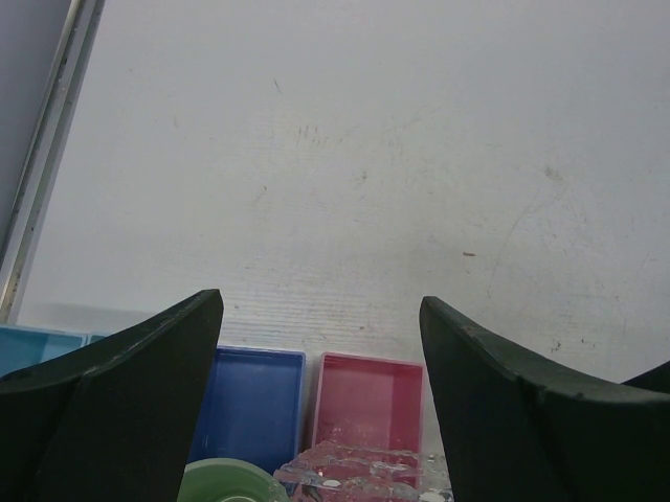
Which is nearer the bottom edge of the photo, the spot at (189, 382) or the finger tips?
the spot at (189, 382)
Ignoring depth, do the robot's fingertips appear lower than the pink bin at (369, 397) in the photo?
no
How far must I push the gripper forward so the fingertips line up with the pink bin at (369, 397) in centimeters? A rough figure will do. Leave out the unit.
4
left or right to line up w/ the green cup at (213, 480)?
left
